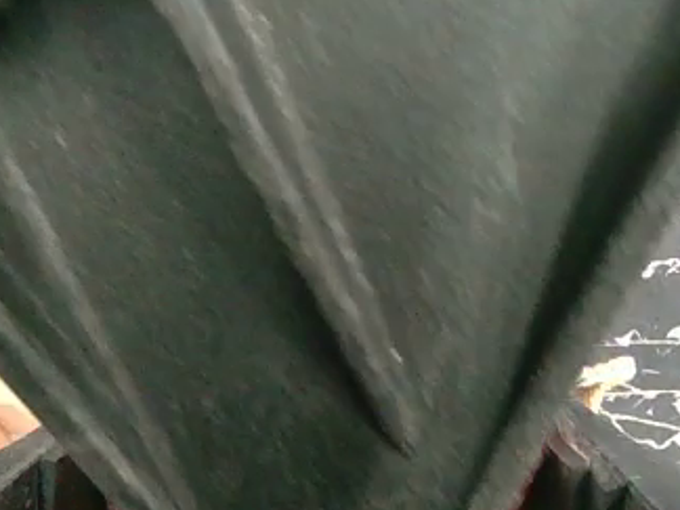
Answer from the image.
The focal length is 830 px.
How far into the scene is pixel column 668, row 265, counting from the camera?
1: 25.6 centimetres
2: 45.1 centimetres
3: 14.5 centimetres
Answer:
2
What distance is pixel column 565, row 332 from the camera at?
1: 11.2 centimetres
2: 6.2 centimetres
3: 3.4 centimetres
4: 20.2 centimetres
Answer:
2
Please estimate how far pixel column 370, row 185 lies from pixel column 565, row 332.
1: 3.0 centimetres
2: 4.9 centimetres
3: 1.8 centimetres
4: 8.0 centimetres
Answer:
3
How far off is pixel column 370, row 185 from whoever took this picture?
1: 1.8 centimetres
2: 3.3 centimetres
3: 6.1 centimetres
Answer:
3
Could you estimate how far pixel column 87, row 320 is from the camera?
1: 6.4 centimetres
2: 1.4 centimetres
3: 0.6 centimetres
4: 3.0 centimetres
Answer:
1
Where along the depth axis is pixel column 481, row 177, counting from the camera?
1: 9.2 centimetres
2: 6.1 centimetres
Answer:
2
